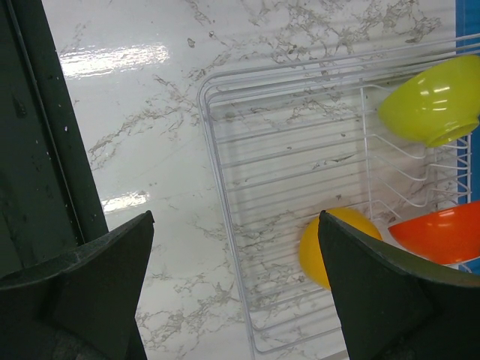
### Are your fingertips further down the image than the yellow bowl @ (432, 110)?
Yes.

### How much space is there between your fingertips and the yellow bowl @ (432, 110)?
263 millimetres.

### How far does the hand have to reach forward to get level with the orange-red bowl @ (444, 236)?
76 millimetres.

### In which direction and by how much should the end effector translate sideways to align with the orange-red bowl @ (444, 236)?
226 millimetres right.

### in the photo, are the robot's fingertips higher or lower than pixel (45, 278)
Higher.

